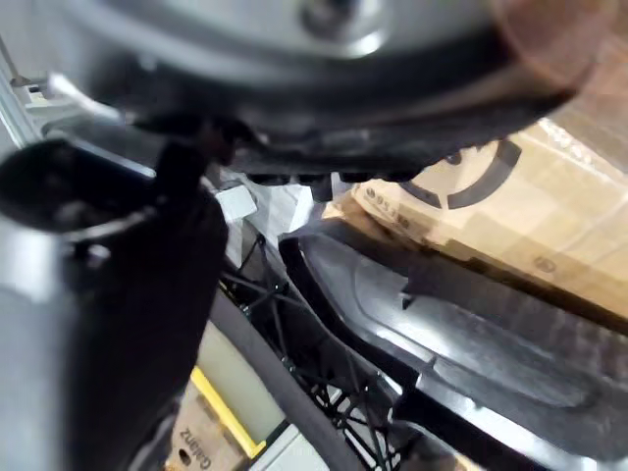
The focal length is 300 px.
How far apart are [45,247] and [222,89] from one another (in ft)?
0.11

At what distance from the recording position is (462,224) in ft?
0.58

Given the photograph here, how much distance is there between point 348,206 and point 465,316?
0.307ft

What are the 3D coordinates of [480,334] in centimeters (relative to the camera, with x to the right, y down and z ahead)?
(8.3, 4.8, 15.4)

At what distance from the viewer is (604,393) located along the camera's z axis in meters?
0.14

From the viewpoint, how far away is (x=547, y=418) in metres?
0.15

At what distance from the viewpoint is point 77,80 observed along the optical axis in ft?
0.17

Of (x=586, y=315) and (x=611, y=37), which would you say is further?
(x=586, y=315)

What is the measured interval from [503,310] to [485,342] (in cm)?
1.9

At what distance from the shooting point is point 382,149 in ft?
0.21

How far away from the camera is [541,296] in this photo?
0.16 meters

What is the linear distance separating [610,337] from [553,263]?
42 millimetres

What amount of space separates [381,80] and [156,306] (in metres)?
0.05

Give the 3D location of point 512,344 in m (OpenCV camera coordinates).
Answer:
(0.094, 0.050, 0.146)

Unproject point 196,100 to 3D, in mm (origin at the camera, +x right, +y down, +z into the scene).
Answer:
(-20, -23, 49)

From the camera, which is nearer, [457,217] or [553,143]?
[553,143]

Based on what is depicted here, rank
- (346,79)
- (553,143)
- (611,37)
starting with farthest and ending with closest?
(553,143) > (611,37) > (346,79)

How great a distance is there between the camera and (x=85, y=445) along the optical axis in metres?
0.04

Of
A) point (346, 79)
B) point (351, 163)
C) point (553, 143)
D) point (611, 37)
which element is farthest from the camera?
point (553, 143)

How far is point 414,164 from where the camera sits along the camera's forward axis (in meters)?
0.07

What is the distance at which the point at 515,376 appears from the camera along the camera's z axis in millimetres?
152

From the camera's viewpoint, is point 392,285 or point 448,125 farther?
point 392,285

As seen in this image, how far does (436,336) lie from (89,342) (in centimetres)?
17.0
